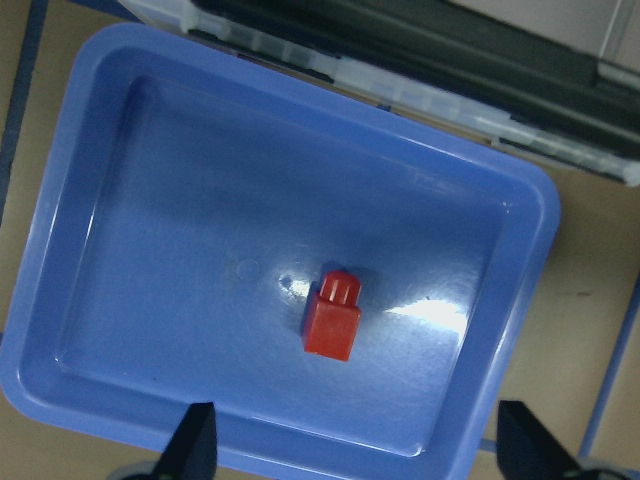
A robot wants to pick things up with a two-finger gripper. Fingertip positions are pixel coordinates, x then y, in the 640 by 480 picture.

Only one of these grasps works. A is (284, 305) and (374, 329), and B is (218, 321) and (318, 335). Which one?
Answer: A

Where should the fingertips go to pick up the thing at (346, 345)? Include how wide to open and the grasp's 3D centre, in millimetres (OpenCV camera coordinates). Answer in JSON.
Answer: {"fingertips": [[295, 299], [368, 317]], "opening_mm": 55, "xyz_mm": [6, 50, 335]}

